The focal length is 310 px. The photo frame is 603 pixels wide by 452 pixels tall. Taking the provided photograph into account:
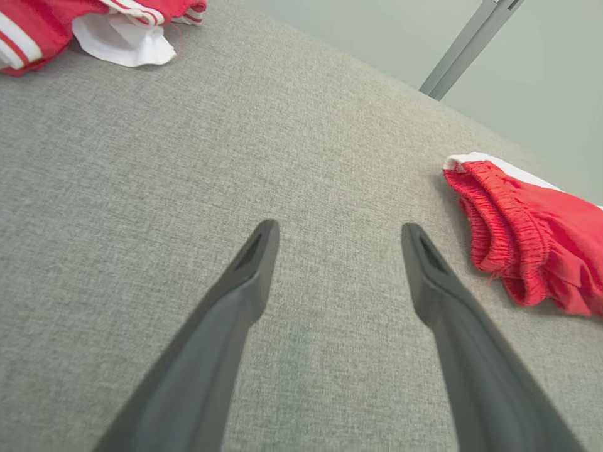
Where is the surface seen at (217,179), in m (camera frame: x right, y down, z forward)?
(-0.045, -0.025, 0.168)

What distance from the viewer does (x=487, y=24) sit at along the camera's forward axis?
517 millimetres

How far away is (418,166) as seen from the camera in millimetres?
245

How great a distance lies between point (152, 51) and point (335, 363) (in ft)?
0.683

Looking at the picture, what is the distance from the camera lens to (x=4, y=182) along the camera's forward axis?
132 millimetres

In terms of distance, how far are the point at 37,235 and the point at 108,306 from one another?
41mm

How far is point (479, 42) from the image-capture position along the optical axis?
54.4 cm

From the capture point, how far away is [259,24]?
0.280 metres

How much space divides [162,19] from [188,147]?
89 mm

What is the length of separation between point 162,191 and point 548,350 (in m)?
0.259

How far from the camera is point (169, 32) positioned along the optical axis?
0.220 m

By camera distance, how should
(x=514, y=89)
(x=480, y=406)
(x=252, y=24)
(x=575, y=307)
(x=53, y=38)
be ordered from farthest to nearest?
(x=514, y=89), (x=252, y=24), (x=575, y=307), (x=53, y=38), (x=480, y=406)

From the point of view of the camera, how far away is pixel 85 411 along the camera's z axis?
4.22 inches

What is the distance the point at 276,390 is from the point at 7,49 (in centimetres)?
19.9

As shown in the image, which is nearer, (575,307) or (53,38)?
(53,38)

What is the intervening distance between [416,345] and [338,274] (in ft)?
0.187

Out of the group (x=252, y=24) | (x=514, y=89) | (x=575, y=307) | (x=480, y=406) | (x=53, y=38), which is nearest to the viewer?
(x=480, y=406)

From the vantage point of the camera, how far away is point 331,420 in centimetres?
13.2

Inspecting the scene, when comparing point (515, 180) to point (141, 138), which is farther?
point (515, 180)

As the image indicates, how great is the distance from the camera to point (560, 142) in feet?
2.324

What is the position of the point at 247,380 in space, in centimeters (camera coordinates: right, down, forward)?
(-2.2, 6.3, 12.8)

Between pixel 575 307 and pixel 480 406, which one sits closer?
pixel 480 406

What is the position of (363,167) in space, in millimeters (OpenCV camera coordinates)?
(45, -42, 218)
